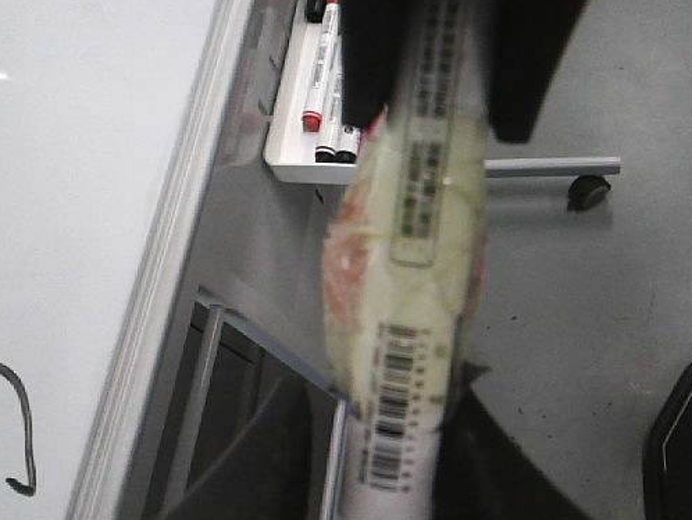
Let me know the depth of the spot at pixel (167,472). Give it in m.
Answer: 0.383 metres
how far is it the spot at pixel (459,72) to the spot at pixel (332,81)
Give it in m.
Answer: 0.433 metres
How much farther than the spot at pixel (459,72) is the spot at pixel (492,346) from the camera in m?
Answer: 0.999 metres
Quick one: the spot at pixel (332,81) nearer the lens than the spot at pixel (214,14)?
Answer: No
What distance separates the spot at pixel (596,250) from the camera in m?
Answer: 1.106 metres
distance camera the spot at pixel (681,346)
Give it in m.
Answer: 1.012 metres
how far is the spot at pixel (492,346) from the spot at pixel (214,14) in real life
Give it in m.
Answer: 0.837 metres
